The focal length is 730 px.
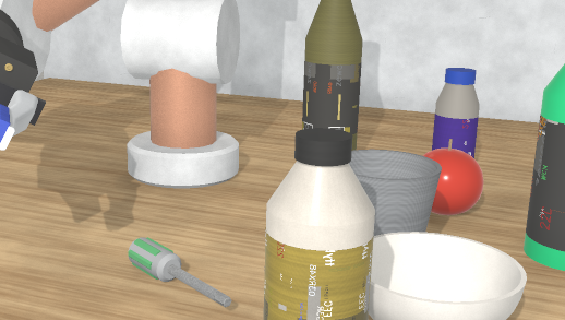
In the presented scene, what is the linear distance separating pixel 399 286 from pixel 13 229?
12.45 inches

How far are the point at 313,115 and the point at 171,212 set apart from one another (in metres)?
0.201

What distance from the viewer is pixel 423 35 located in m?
1.067

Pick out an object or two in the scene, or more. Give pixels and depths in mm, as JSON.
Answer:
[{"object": "bottle", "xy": [334, 51], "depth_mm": 738}, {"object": "bowl", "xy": [442, 280], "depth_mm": 487}, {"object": "screwdriver", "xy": [168, 268], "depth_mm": 496}]

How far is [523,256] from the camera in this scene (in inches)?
22.52

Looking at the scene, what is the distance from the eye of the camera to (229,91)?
1188 millimetres

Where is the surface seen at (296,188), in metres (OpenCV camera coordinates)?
(0.007, 0.015, 0.374)

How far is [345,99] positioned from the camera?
2.473 feet

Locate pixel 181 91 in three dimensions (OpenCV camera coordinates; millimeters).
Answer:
(-98, -67, 701)

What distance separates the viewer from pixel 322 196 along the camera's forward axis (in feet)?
1.208

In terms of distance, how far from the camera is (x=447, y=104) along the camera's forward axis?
73.5cm

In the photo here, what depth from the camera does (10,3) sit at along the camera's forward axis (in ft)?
1.947

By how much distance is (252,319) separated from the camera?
0.458 metres
